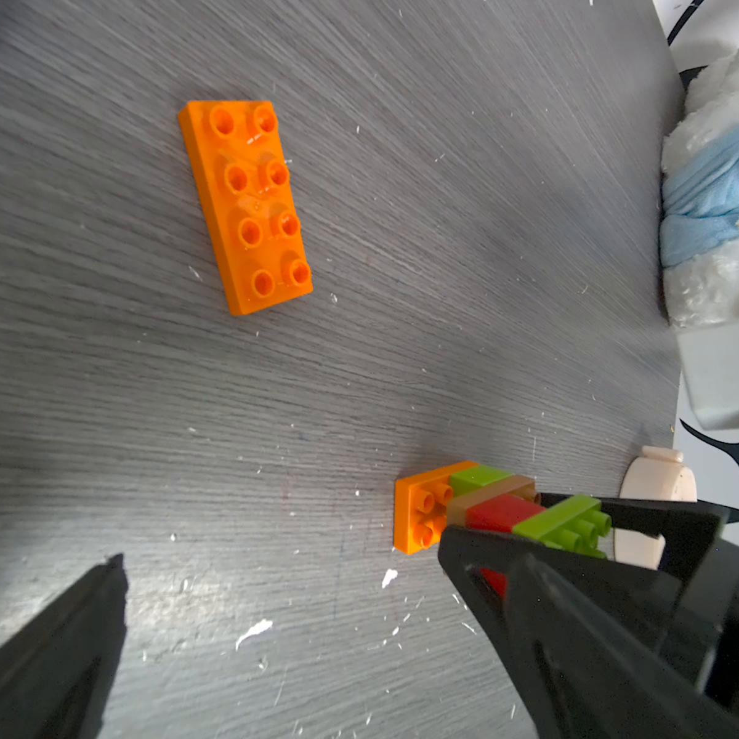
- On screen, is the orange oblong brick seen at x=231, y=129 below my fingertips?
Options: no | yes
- no
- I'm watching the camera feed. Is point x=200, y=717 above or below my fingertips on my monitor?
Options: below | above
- below
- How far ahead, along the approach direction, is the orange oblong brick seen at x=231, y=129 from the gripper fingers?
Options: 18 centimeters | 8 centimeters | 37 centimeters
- 8 centimeters
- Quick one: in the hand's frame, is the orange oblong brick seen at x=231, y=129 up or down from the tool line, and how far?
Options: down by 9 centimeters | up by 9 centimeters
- up by 9 centimeters
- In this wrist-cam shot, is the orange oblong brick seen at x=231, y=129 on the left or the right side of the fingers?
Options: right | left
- left
